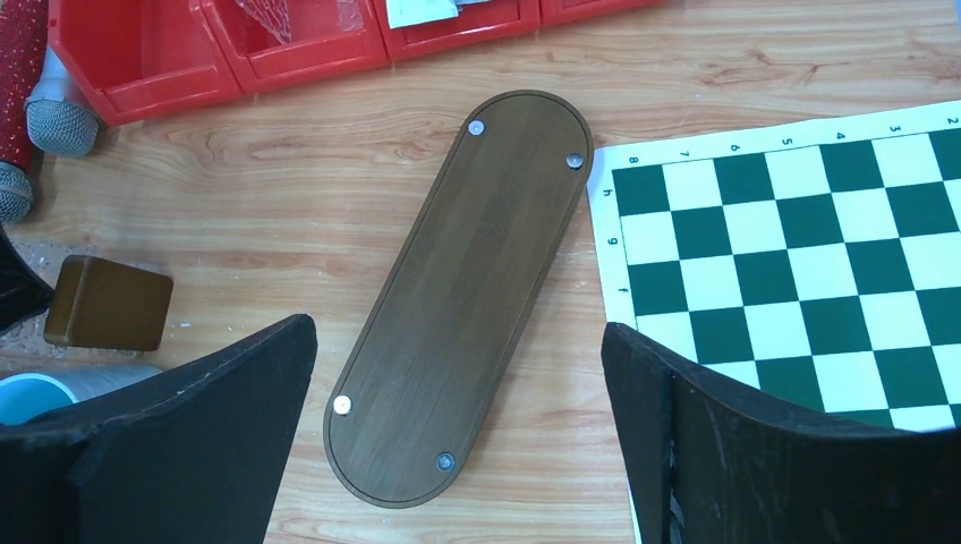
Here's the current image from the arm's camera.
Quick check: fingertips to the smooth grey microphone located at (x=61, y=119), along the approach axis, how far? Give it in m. 0.257
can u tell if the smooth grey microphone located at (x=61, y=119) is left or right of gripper left
